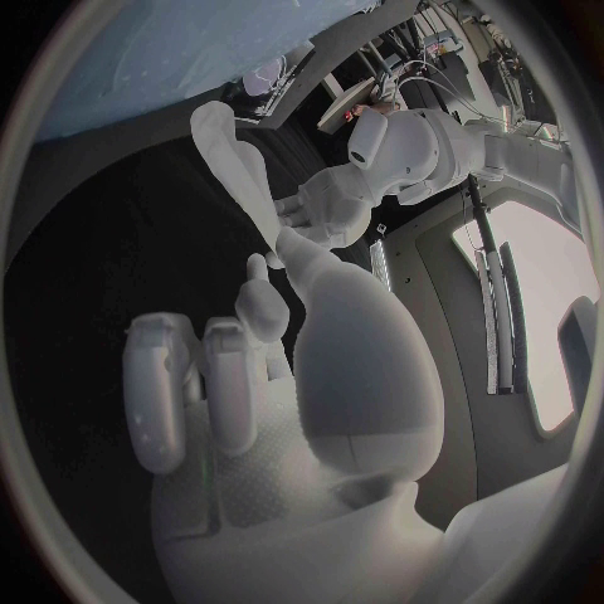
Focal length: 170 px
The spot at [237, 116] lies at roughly 28.4 centimeters from the camera.
